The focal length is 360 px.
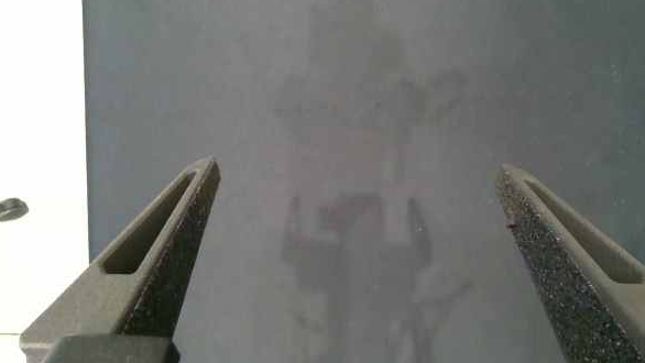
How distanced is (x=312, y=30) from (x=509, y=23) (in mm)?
183

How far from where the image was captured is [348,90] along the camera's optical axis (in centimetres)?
33.7

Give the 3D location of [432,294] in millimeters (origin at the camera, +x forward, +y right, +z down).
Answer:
(325, 101, 104)

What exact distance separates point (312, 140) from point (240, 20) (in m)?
0.14

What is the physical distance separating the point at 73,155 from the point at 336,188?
0.871 feet

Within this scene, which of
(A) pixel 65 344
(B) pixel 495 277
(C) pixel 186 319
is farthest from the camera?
(C) pixel 186 319

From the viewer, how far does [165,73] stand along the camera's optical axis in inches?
13.86

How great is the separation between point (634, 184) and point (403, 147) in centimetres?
20.6

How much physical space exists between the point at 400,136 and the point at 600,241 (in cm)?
25.0

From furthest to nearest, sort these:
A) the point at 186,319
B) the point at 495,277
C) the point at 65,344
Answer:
1. the point at 186,319
2. the point at 495,277
3. the point at 65,344

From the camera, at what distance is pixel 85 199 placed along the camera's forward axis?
1.168ft

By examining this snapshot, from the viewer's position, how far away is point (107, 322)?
0.07 meters

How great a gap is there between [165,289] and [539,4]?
38.5cm

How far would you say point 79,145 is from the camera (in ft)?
1.17

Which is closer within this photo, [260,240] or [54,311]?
[54,311]

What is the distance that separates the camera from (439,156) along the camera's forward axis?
32.8 cm

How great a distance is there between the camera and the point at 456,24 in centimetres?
32.9

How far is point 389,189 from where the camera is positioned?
331mm

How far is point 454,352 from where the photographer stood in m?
0.32

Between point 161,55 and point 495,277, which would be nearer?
point 495,277

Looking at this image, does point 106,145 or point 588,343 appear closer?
point 588,343

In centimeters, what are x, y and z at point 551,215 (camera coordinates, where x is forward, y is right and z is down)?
(9.7, 6.3, 0.9)

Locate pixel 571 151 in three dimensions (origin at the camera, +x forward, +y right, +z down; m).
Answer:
(0.316, 0.225, -0.027)
